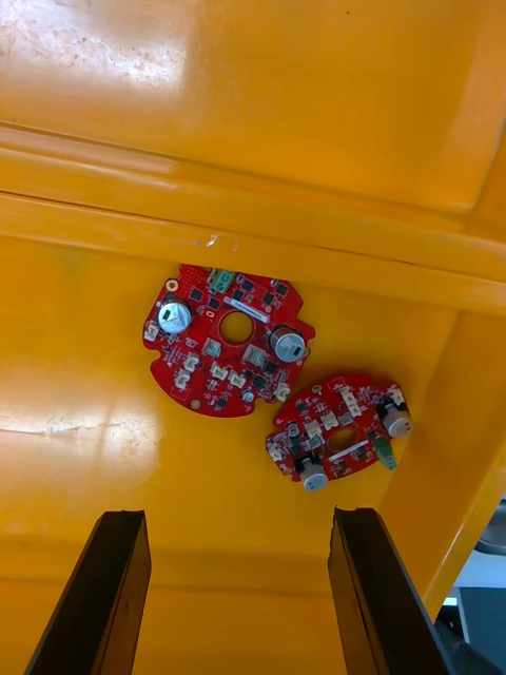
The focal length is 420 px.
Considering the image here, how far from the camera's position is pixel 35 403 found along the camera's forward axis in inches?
9.57

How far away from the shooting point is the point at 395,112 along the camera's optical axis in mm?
201

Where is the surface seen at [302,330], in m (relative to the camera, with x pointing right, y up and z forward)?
(0.033, -0.002, 0.232)

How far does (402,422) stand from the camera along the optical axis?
0.796 feet

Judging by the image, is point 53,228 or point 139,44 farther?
point 139,44

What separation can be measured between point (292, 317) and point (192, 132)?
107mm

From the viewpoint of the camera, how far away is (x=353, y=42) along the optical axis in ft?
0.616

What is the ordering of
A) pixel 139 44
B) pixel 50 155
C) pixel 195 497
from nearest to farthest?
1. pixel 50 155
2. pixel 139 44
3. pixel 195 497

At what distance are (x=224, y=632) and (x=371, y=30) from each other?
0.373 metres

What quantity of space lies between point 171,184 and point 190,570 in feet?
0.930

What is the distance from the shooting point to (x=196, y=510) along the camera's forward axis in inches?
11.28

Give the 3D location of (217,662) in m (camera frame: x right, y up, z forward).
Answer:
(-0.017, -0.224, 0.273)

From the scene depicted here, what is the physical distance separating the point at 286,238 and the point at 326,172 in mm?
72

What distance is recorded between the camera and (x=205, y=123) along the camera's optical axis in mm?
196

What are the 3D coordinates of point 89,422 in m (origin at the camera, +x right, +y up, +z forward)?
(-0.094, -0.058, 0.251)

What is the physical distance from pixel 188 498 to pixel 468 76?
0.291 m

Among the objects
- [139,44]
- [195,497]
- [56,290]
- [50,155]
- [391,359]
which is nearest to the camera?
[50,155]

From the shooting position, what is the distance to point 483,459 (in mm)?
214

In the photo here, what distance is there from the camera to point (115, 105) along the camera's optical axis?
190mm

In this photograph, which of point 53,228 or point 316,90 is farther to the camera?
point 316,90

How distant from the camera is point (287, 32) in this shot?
0.184 m

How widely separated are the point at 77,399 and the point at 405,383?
0.201 meters

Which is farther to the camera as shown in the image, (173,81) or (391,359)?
(391,359)
